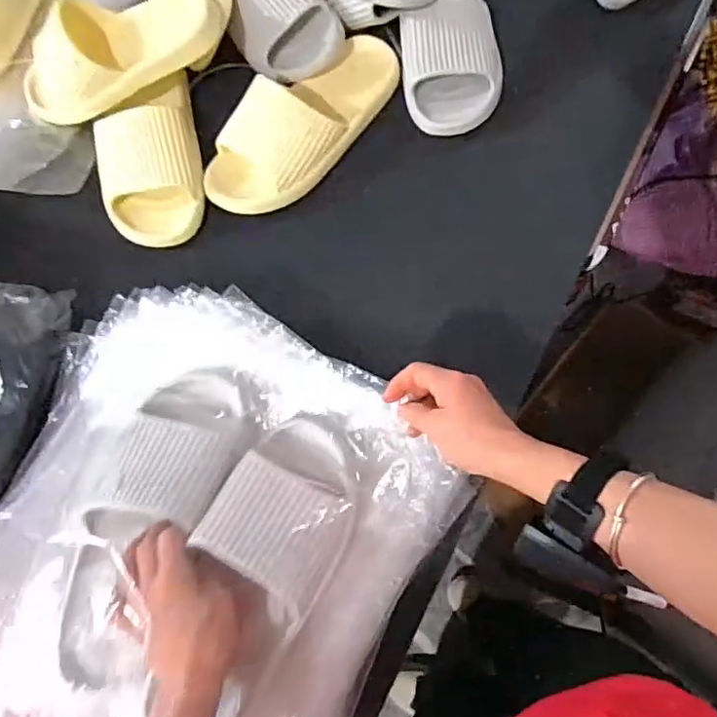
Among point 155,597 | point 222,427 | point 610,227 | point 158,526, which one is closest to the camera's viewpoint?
point 155,597

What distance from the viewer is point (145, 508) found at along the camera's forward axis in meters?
0.483

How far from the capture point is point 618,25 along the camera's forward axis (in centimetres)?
68.6

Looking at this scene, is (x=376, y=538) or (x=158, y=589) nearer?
(x=158, y=589)

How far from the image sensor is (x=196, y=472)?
1.635 feet

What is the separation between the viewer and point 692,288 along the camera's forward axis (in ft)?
3.130

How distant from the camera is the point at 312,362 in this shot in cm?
53.0

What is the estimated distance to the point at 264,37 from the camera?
0.685 meters

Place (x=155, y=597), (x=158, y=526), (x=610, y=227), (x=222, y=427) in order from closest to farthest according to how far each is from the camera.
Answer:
(x=155, y=597) < (x=158, y=526) < (x=222, y=427) < (x=610, y=227)

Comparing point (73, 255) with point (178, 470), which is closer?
point (178, 470)

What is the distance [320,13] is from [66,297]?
0.406m

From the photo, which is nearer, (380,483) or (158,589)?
(158,589)

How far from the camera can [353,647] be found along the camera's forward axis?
0.475 metres

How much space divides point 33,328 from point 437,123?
46.1cm

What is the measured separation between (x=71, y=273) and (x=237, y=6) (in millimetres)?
346

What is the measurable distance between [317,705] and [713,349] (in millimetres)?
851

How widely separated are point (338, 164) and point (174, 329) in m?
0.266

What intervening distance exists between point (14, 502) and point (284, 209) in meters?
0.379

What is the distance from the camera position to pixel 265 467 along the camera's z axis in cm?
48.5

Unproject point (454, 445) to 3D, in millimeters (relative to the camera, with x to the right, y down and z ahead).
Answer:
(71, 64, 422)

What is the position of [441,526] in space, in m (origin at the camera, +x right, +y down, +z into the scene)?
(0.071, 0.142, 0.485)

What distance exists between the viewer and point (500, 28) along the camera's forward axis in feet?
2.329

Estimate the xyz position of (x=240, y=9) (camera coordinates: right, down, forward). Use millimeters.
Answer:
(-127, -384, 685)
